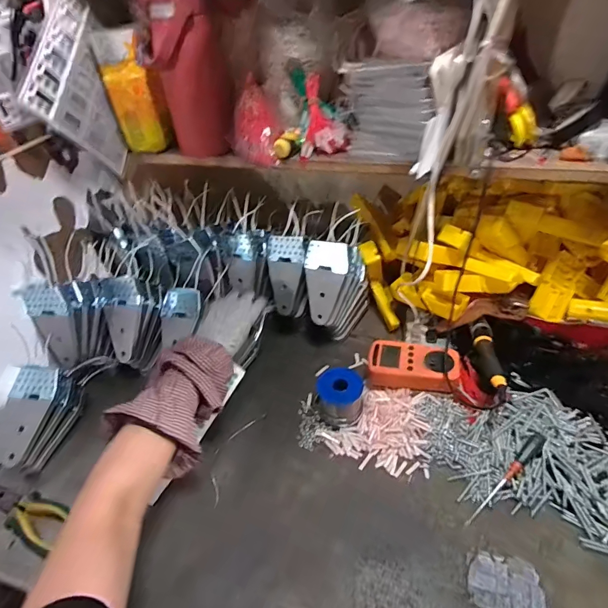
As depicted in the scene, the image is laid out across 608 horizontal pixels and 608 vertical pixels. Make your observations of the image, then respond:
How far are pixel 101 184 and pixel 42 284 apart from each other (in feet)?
0.690

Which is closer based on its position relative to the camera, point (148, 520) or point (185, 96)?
point (148, 520)

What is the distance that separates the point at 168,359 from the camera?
50.8cm

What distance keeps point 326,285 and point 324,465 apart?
27.1 centimetres

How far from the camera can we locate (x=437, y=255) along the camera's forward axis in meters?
0.630

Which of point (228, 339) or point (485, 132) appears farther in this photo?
point (228, 339)

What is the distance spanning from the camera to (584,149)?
499 millimetres

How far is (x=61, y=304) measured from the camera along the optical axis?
598mm

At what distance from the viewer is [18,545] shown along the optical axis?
1.646 feet

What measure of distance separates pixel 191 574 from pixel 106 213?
594 millimetres

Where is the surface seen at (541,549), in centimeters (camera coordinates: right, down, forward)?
(26.5, 27.5, 44.7)

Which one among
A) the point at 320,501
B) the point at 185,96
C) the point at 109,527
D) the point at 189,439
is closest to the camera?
the point at 109,527

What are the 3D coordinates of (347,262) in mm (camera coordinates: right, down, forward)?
(69, -67, 641)

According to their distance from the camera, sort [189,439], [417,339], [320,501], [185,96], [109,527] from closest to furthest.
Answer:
[109,527] → [189,439] → [320,501] → [185,96] → [417,339]

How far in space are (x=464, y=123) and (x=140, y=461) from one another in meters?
0.528

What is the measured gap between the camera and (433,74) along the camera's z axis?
1.552ft

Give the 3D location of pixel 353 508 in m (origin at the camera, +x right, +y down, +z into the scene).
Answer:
(0.062, 0.255, 0.500)

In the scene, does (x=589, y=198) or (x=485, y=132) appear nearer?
(x=485, y=132)

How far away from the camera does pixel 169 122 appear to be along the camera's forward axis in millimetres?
634

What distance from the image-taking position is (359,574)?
1.463 ft

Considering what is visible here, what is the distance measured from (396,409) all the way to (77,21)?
70.8 centimetres

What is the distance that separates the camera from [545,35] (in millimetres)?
614

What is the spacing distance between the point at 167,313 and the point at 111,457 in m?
0.306
